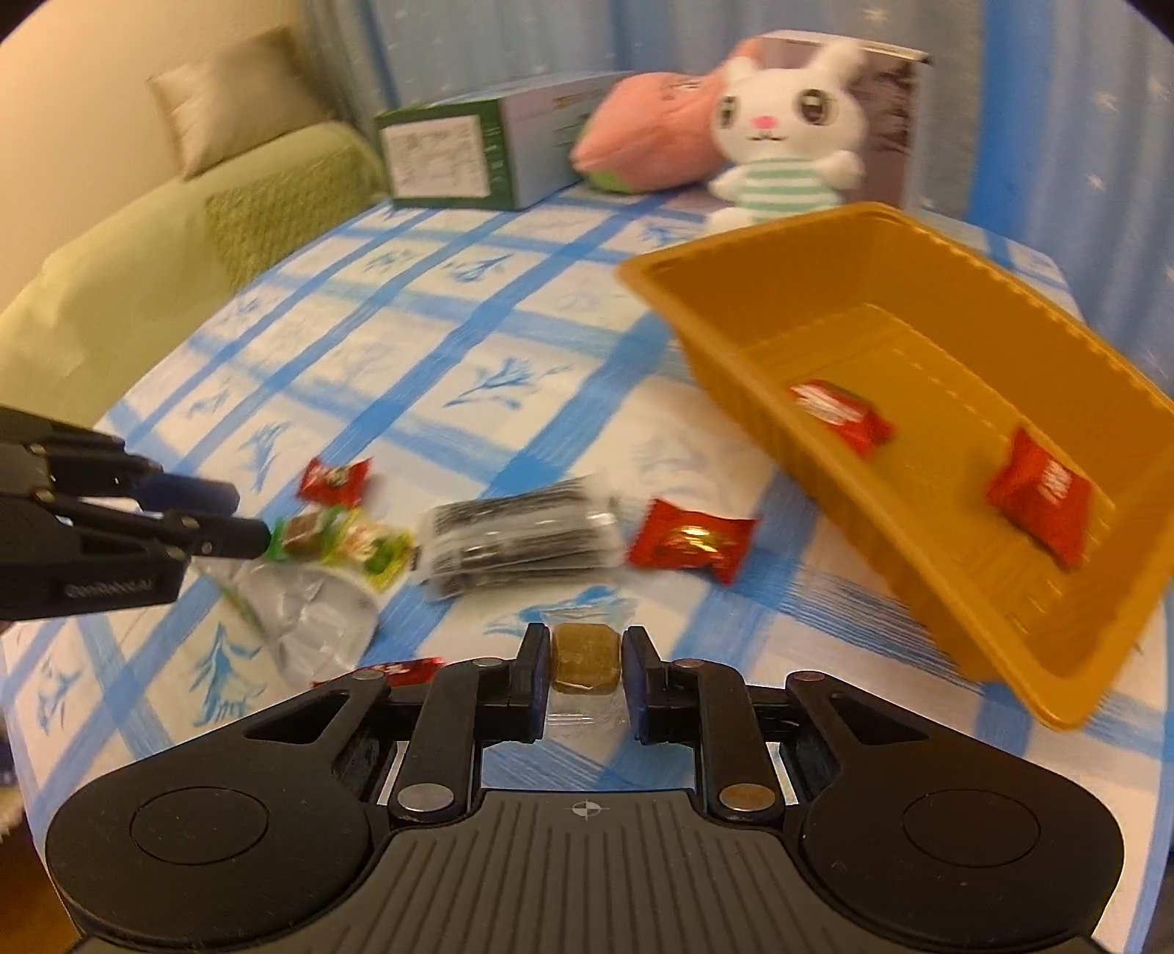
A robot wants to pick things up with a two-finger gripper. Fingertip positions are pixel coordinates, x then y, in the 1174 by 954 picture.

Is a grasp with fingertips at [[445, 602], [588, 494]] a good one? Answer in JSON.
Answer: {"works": false, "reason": "too_narrow"}

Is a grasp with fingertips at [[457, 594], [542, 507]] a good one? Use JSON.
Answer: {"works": false, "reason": "too_narrow"}

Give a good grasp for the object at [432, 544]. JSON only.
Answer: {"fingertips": [[504, 481], [537, 626]]}

